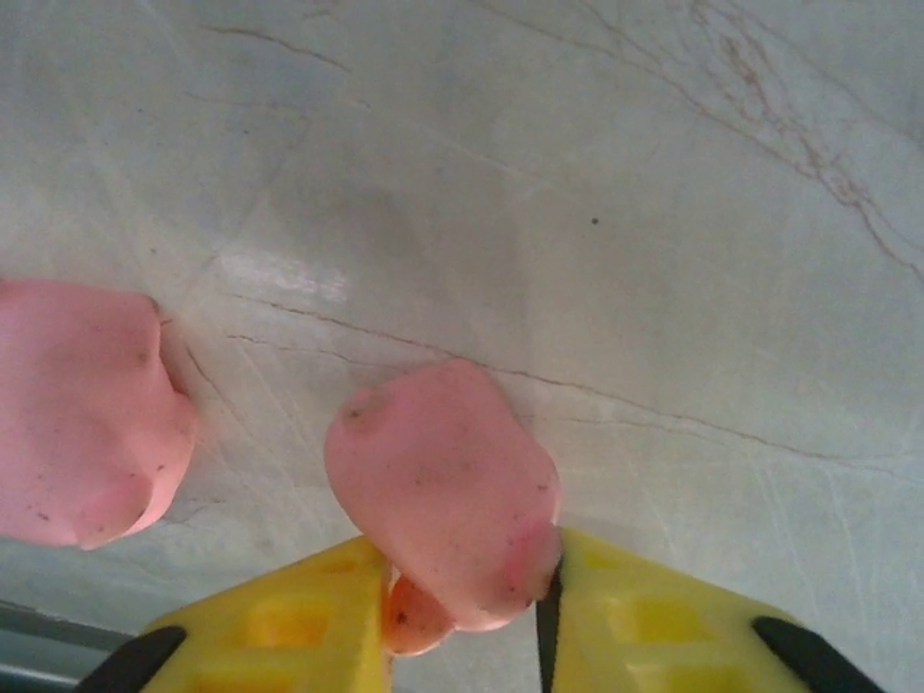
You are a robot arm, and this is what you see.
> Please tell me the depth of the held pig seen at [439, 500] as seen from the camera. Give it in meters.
0.078
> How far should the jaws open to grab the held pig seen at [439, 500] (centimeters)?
3.1
